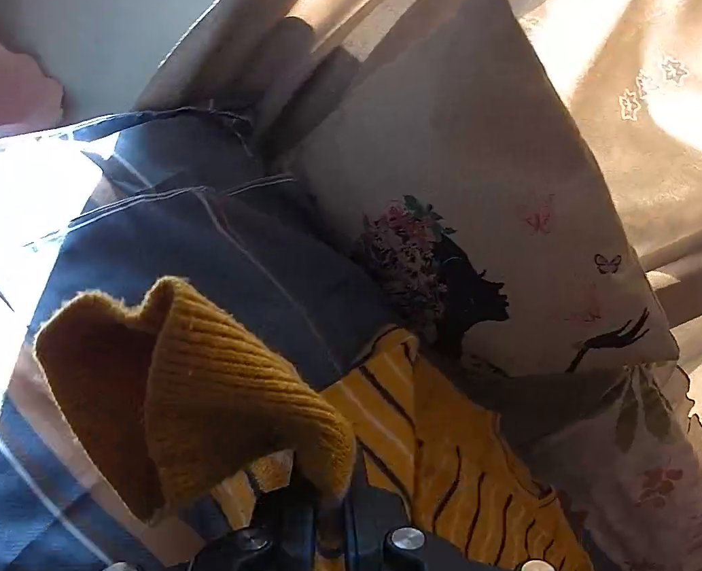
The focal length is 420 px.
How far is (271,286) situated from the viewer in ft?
1.06

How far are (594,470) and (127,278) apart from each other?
572mm

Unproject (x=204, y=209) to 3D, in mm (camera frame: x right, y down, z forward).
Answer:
(-116, -64, 320)

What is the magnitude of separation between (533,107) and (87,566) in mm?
413

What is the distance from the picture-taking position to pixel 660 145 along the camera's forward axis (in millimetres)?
376

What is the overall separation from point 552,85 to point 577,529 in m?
0.56

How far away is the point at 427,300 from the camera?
41.1cm

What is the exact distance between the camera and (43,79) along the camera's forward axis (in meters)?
0.58

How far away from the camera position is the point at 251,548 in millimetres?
65

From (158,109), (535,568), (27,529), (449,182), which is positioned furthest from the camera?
(158,109)

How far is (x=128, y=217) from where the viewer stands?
26.4 centimetres

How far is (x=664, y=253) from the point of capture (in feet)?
1.23

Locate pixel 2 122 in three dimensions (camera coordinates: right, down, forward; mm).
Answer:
(-603, -323, 509)

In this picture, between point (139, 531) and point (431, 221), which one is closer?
point (139, 531)

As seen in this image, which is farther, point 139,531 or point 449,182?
point 449,182

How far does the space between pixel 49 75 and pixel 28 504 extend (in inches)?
33.33

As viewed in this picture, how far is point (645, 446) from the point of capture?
0.40 m

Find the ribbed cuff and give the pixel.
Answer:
(195, 399)
